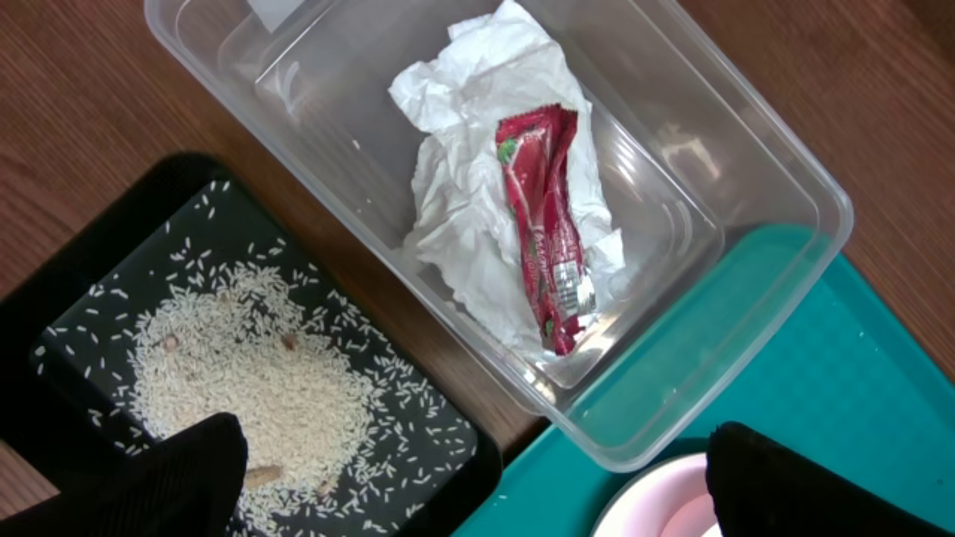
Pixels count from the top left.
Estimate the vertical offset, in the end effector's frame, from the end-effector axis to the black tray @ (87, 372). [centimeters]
down: 11.5
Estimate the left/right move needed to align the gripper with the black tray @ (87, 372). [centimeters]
left: 24.3
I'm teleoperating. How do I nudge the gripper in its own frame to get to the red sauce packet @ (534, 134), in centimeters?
right: 3.1, up: 2.1, forward: 20.8
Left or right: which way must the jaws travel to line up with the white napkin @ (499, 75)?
right
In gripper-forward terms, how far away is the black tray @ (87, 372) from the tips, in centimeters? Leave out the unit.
16.8
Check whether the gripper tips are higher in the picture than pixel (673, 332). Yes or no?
no
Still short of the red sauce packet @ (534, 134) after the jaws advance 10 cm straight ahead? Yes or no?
yes
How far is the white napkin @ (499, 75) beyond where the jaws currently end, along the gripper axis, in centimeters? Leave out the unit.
24.0
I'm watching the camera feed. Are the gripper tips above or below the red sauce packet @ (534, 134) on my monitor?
below
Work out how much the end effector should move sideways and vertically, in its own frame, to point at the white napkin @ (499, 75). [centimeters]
right: 1.2, up: 5.0
